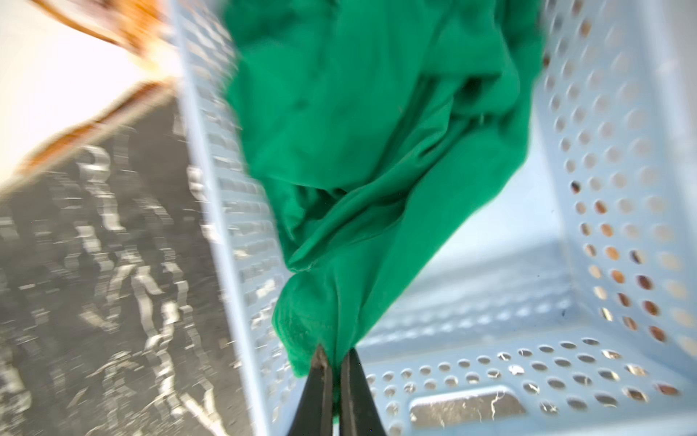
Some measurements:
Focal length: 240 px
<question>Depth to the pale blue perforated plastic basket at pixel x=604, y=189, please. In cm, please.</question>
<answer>about 15.6 cm</answer>
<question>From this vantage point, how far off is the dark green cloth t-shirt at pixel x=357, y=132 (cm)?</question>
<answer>about 16.6 cm</answer>
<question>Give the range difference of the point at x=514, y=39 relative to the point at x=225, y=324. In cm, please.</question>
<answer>about -6.8 cm</answer>
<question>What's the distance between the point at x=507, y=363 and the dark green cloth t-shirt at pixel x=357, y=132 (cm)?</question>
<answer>about 19.0 cm</answer>
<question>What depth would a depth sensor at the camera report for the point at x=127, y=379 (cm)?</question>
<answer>about 25.7 cm</answer>
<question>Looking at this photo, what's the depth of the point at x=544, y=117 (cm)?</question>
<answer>about 18.8 cm</answer>
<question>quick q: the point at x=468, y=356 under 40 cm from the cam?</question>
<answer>yes</answer>
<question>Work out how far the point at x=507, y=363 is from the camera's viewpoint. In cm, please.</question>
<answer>about 17.9 cm</answer>
